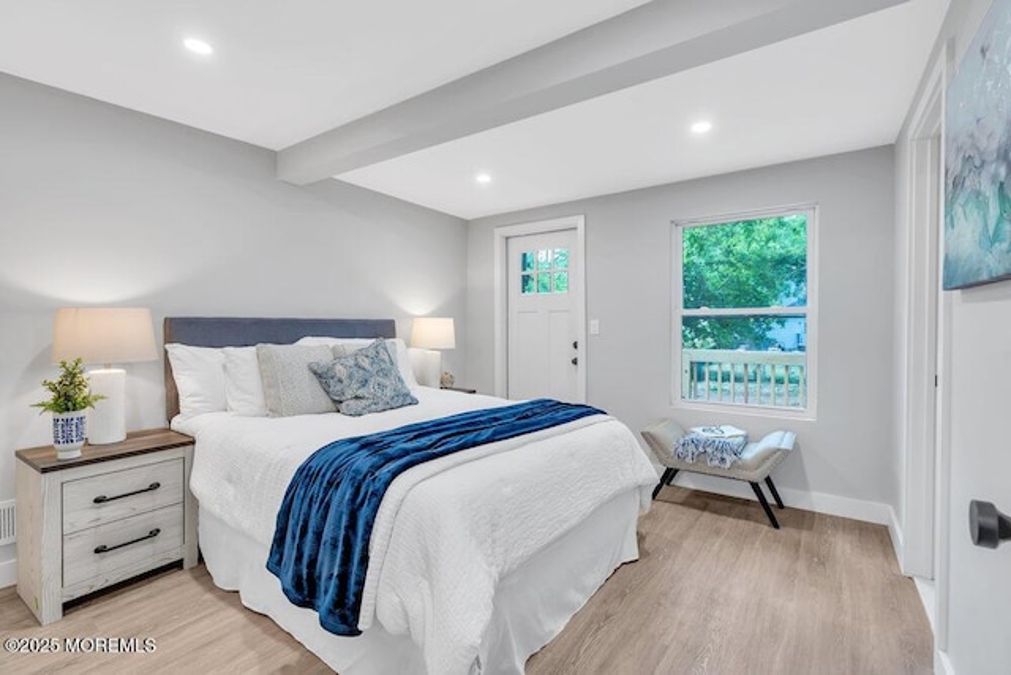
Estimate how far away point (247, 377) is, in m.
2.76
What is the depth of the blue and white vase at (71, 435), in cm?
220.5
